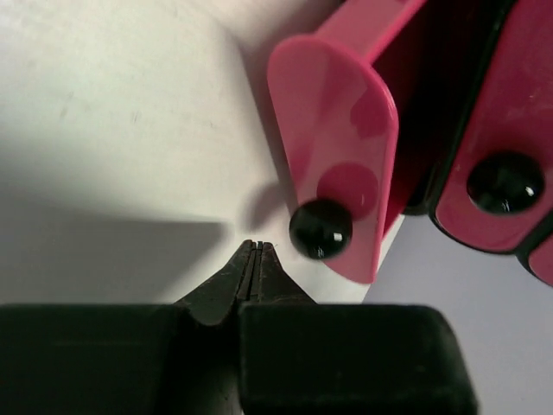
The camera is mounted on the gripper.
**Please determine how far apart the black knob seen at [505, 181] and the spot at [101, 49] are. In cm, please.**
Looks like 16.4 cm.

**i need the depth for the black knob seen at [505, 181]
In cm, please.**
I'd say 15.0 cm.

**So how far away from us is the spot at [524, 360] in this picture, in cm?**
About 55.5 cm.

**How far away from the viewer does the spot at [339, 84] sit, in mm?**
104 mm or so.

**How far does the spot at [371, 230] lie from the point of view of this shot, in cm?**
Somewhere near 16.2 cm.

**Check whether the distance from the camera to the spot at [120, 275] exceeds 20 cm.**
no

